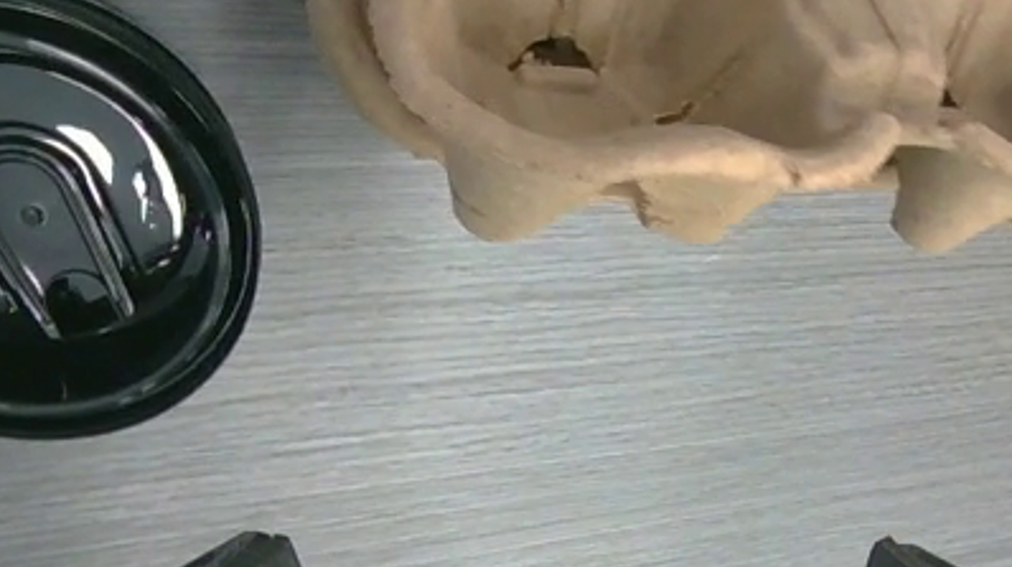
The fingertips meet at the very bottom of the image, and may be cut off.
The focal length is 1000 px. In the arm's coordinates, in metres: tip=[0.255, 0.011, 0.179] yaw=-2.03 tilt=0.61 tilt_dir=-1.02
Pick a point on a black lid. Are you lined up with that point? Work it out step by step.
Black lid: at (26, 235)
Spot straight below the gripper: (389, 300)
Offset right in the picture ≈ -0.082 m
Offset up in the picture ≈ 0.035 m
Picture right, in the arm's axes = (cos(yaw), sin(yaw)) = (cos(-2.03), sin(-2.03)) = (-0.443, -0.896)
Picture up, in the arm's axes = (-sin(yaw), cos(yaw)) = (0.896, -0.443)
Move = offset right · picture right + offset up · picture up = -0.082 · (-0.443, -0.896) + 0.035 · (0.896, -0.443) = (0.068, 0.058) m
Goal = tip + move = (0.255, 0.011) + (0.068, 0.058) = (0.323, 0.069) m
Distance to move = √(0.068² + 0.058²) = 0.089 m
Lined up (within 0.02 m)? 0.089 ≥ 0.02, so no
